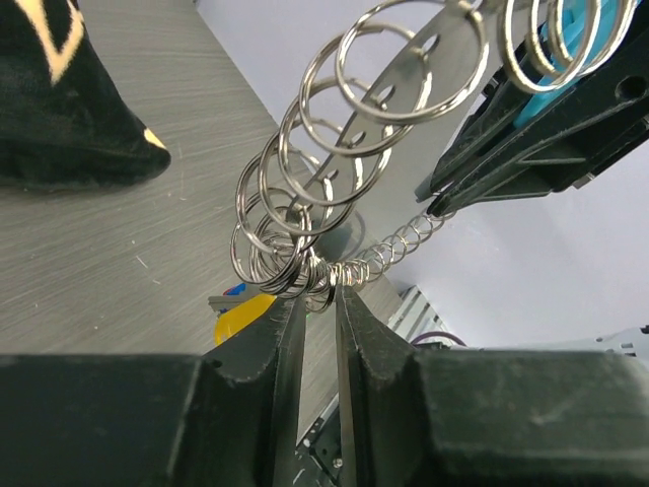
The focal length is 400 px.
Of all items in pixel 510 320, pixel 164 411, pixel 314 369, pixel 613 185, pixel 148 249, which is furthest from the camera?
pixel 510 320

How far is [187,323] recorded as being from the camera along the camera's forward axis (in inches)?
16.96

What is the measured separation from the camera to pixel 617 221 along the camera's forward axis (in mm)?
583

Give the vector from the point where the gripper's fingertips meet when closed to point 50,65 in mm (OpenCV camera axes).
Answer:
(-210, -156, 155)

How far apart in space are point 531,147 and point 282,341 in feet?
0.41

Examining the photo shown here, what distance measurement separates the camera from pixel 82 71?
330 millimetres

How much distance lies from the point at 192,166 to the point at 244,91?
0.24 m

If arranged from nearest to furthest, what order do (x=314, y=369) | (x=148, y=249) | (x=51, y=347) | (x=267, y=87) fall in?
(x=51, y=347)
(x=148, y=249)
(x=314, y=369)
(x=267, y=87)

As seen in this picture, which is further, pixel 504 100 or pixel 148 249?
pixel 148 249

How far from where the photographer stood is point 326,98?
2.360 feet

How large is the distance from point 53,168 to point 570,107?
399 mm

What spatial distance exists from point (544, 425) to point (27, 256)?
43.6 centimetres

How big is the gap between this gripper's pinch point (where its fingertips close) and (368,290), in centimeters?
53.8

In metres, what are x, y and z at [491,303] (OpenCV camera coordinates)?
(0.305, 0.107, 0.724)

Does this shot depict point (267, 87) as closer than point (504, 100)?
No

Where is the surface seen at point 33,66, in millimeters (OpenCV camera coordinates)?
(-219, -135, 297)

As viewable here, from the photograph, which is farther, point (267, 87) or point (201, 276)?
point (267, 87)

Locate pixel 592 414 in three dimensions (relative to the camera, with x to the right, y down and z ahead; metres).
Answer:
(0.022, 0.014, 0.032)

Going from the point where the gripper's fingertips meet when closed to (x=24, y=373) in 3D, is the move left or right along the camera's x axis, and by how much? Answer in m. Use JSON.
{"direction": "left", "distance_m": 0.024}

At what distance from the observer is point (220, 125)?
0.63m

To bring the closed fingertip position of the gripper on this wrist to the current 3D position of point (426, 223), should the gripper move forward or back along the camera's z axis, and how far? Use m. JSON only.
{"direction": "forward", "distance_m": 0.063}

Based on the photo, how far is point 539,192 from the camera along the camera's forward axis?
0.634 ft

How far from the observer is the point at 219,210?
21.23 inches

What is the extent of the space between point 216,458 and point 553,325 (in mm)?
767

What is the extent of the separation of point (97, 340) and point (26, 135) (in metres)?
0.19

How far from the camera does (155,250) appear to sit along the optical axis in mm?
447

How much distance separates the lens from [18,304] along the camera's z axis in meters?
0.34
